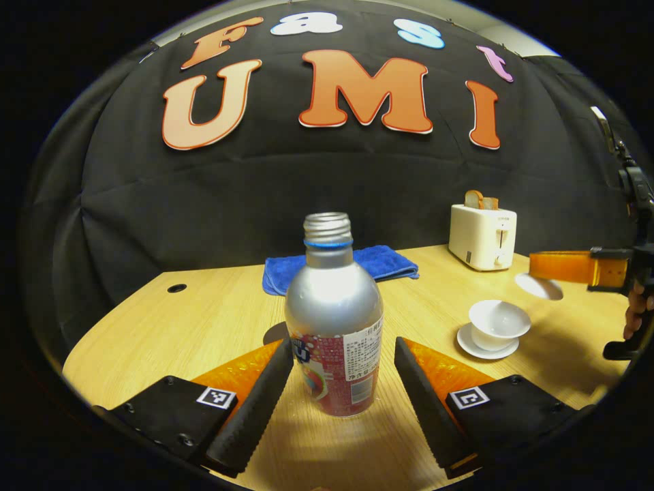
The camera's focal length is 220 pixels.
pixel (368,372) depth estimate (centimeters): 12.8
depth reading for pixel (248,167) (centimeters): 48.5
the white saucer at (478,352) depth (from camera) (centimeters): 18.6
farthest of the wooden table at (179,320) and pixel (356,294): wooden table at (179,320)
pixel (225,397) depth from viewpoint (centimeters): 6.2
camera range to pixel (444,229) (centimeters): 64.3
